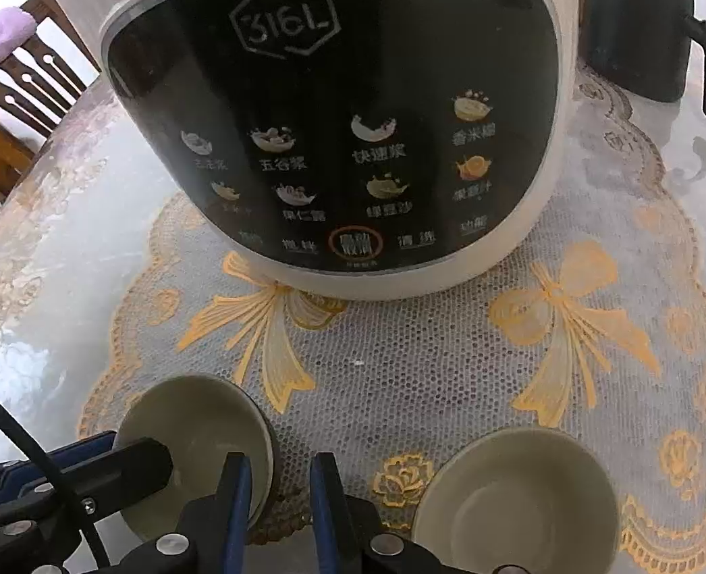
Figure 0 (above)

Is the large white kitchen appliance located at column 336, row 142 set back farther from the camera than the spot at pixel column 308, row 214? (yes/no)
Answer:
no
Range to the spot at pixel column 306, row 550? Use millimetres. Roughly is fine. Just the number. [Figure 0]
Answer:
119
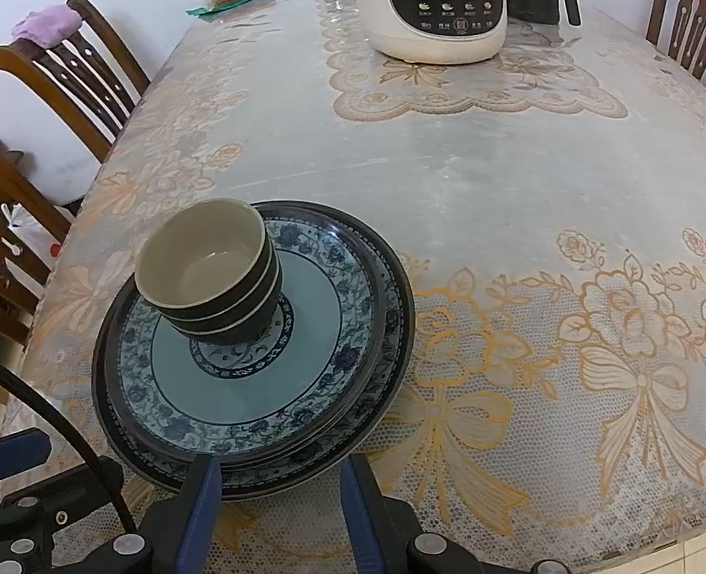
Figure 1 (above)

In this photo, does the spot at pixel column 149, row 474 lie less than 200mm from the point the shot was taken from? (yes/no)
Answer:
yes
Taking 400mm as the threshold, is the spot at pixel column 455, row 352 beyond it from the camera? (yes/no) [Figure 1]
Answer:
no
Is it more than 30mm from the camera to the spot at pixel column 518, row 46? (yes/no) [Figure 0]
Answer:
yes
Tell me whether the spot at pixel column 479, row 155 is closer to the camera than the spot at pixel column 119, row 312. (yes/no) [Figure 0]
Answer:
yes
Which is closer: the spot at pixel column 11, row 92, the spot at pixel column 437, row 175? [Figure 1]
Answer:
spot at pixel column 437, row 175
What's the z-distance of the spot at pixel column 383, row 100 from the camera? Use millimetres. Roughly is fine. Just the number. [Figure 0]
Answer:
78
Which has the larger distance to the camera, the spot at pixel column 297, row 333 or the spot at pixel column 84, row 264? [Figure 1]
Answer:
spot at pixel column 84, row 264
